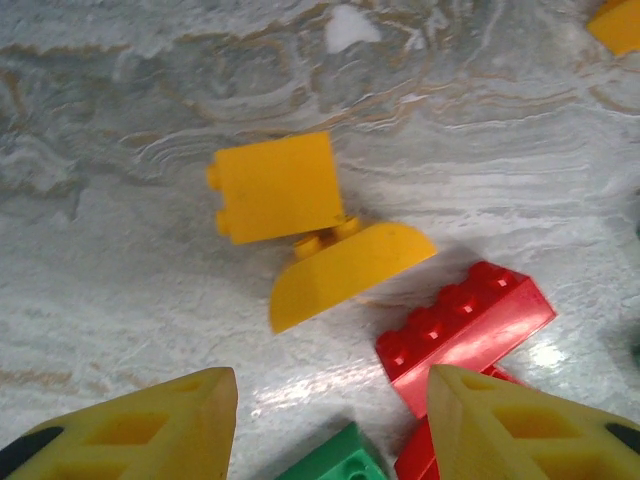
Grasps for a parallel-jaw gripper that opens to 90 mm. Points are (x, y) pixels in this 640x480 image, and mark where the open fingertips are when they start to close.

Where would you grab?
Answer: [[366, 298], [520, 349]]

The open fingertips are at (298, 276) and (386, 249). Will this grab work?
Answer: No

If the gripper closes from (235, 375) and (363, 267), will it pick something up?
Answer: No

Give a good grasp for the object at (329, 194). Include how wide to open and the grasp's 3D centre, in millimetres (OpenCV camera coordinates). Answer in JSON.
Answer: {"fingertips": [[237, 279], [365, 161]], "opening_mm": 69, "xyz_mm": [-9, -8, 155]}

